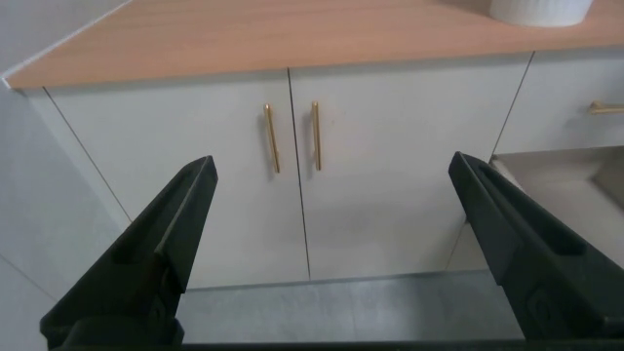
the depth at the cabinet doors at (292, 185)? 0.677 meters.
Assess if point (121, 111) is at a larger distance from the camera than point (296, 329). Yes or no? No.
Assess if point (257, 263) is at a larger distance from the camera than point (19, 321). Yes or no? Yes.
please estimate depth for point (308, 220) 0.760 meters.
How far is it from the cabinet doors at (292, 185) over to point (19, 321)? 0.494 meters.
